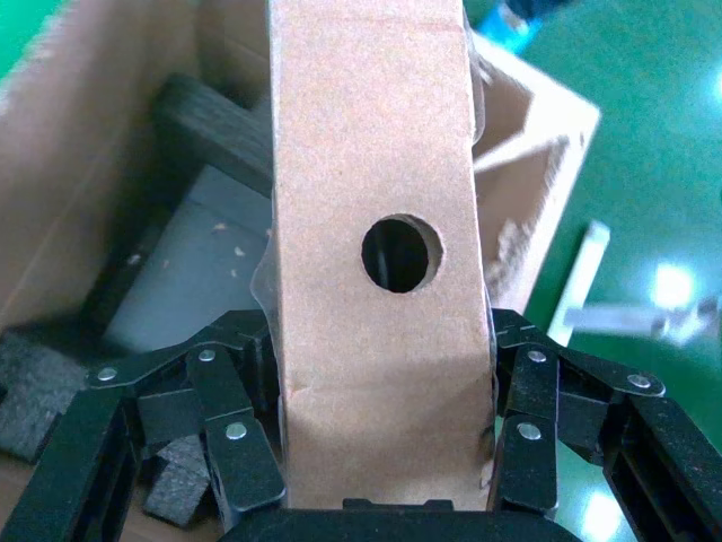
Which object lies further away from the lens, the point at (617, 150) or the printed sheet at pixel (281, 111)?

I don't see a printed sheet.

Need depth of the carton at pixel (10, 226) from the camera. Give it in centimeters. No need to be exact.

Approximately 32 cm

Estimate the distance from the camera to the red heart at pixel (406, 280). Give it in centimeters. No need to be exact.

This image doesn't seem to have a red heart in it.

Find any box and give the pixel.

(372, 147)

